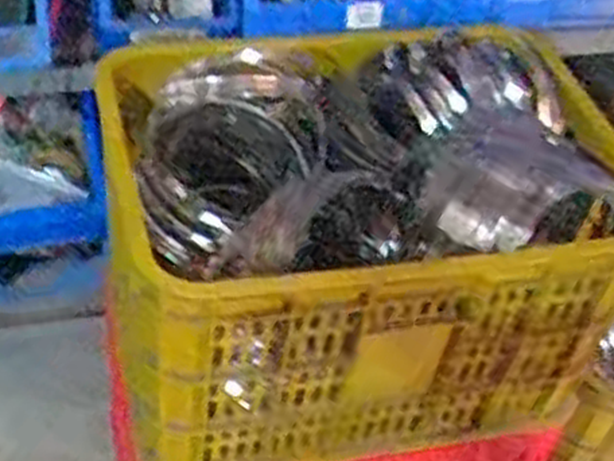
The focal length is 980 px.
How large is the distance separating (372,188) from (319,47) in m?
0.199

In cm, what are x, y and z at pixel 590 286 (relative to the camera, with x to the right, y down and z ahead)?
(27.3, 5.4, 95.3)

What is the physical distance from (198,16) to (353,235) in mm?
326

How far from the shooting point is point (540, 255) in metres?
0.926

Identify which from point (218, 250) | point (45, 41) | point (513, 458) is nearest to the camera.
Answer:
point (218, 250)

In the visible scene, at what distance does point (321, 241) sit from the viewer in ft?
3.405

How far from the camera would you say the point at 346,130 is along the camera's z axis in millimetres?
1030

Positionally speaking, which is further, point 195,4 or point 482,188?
point 195,4

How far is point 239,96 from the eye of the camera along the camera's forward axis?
1006mm

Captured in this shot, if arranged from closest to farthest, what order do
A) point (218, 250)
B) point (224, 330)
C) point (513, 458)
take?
point (224, 330) < point (218, 250) < point (513, 458)

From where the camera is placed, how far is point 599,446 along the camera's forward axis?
1.300 meters

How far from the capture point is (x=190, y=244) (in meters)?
0.975

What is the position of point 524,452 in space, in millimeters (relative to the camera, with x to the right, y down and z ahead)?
(283, 289, 1286)

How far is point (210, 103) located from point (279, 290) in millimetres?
254

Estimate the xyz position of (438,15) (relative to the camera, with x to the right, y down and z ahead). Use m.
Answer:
(0.165, -0.271, 1.244)

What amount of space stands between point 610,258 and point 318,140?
0.319m

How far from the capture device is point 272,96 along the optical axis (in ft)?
3.312

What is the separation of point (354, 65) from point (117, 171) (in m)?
0.297

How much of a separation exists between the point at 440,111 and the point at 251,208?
241mm

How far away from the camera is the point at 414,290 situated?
0.897 m

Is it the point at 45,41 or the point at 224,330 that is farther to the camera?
the point at 45,41

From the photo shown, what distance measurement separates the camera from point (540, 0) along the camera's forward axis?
1.201 metres
